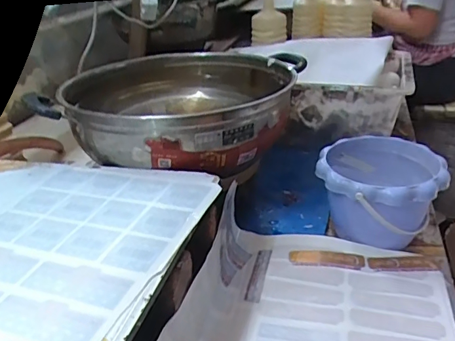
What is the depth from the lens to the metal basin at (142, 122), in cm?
64.6
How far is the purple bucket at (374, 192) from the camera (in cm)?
59.3
